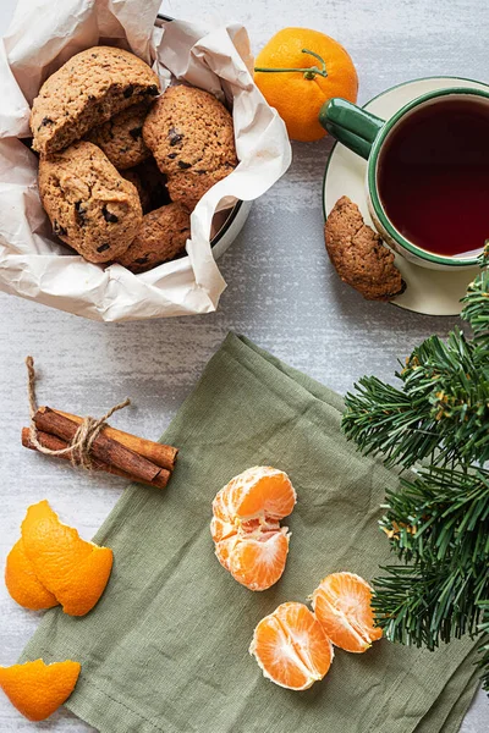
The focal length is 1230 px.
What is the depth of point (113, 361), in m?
0.751
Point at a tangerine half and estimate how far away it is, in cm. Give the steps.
Location: (253, 525)
Opposite edges: (250, 589), (258, 467)
Size in pixels = sqrt((258 - 250)**2 + (589 - 467)**2) = 122 px
Actual size ~ 7.1 cm
Depth = focal length * actual size / size in pixels = 1230 * 7.1 / 122 = 71.6 cm
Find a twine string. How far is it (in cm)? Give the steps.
Location: (81, 434)
Opposite edges: (27, 390), (91, 446)
Size in pixels = sqrt((91 - 27)**2 + (446 - 390)**2) = 85 px
Actual size ~ 5.0 cm
Depth = focal length * actual size / size in pixels = 1230 * 5.0 / 85 = 72.4 cm
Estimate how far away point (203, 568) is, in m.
0.734
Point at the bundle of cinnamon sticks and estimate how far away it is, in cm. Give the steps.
Location: (106, 448)
Opposite edges: (23, 428), (172, 469)
Size in pixels = sqrt((172 - 23)**2 + (469 - 428)**2) = 155 px
Actual size ~ 9.2 cm
Depth = focal length * actual size / size in pixels = 1230 * 9.2 / 155 = 73.0 cm
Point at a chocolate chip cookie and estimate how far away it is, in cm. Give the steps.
Location: (88, 95)
Opposite edges: (32, 131), (143, 61)
Size in pixels = sqrt((143 - 32)**2 + (131 - 61)**2) = 131 px
Actual size ~ 6.8 cm
Depth = focal length * actual size / size in pixels = 1230 * 6.8 / 131 = 63.8 cm
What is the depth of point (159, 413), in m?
0.750
